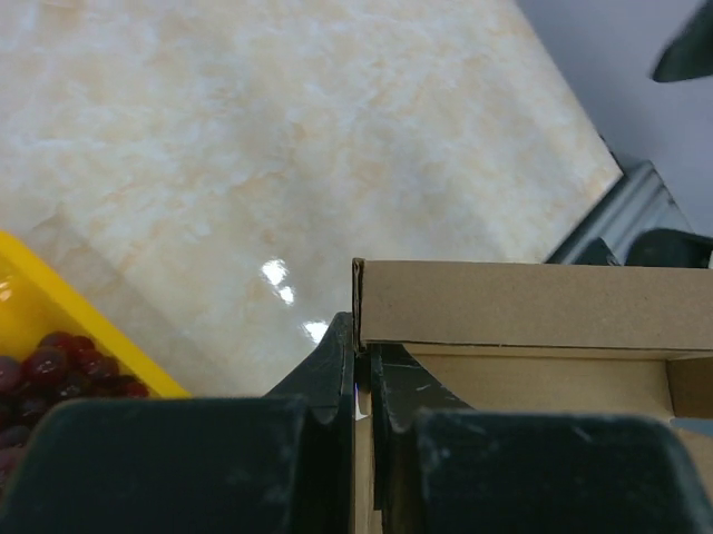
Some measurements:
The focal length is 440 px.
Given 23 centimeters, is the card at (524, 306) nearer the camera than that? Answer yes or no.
yes
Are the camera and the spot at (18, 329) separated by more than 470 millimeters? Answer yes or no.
no
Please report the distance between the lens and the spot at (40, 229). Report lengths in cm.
30.7 centimeters
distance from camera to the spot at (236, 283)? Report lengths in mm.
362 millimeters
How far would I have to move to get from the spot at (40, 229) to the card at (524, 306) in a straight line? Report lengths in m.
0.338 meters
